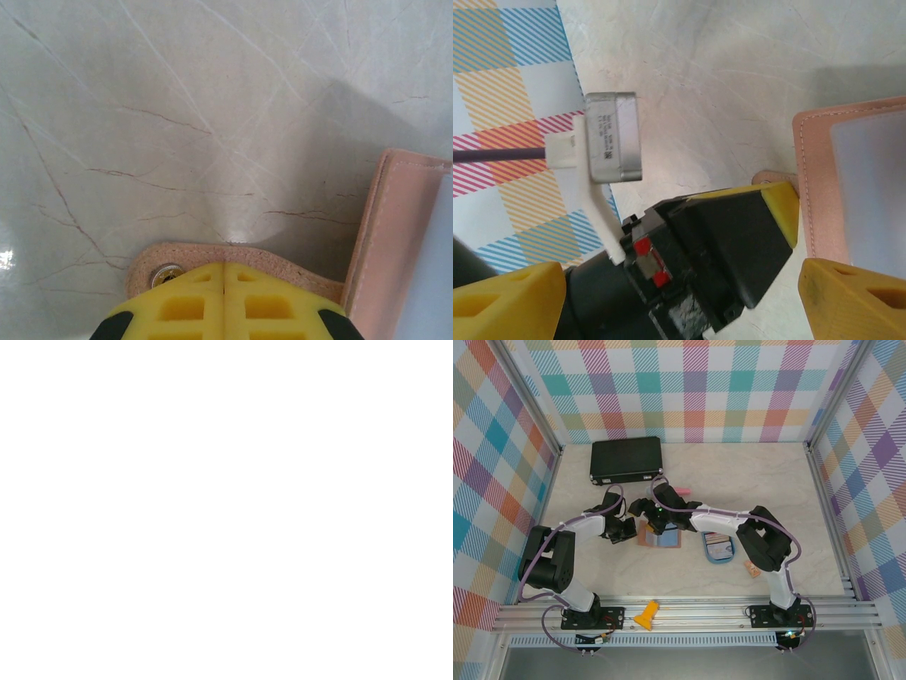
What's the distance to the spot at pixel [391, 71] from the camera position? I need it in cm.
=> 9.9 cm
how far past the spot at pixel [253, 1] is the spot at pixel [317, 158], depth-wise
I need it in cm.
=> 2.0 cm
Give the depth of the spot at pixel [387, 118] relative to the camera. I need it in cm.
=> 10.3 cm
